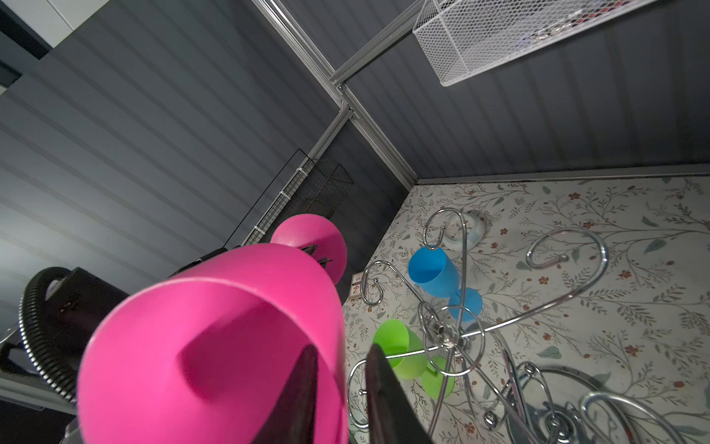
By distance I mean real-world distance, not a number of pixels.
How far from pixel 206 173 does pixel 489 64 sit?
0.674m

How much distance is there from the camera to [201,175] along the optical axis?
674 millimetres

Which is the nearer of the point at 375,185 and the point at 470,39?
the point at 470,39

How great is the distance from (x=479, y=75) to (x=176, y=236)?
818 millimetres

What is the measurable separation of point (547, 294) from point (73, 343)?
64.4 centimetres

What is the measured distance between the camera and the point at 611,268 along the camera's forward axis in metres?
0.422

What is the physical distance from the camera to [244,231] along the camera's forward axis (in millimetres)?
735

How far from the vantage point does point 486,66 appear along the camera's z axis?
38.2cm

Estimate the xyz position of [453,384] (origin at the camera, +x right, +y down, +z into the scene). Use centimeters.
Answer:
(21.8, 30.8, 48.6)

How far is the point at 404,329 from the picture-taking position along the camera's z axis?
0.459m

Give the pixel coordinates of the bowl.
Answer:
[215, 346]

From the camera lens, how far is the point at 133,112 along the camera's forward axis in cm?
59.5

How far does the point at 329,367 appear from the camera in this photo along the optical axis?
3.00 inches

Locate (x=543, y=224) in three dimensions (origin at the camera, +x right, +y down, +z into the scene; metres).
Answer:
(0.440, 0.016, 0.542)

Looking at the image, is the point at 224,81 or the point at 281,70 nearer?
the point at 224,81

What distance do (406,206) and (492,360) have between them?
1.799 feet

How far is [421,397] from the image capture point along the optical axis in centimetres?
51.6

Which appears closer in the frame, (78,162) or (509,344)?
(509,344)
